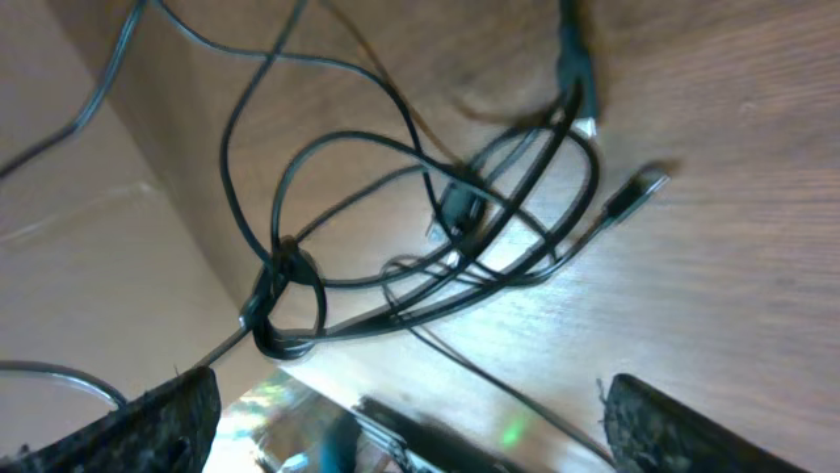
Input: How far forward of the tool tip is the small plug @ (651, 178), along the tool axis? Use cm. A rough figure will do.
Output: 8cm.
Input: Please say whether the small plug @ (651, 178) lies to the right of the robot's hand. (Y/N)
Output: Y.
Input: Using the camera on the wrist, should the hand be nudged up or down to point right at the small plug @ (651, 178)?
Output: Up.
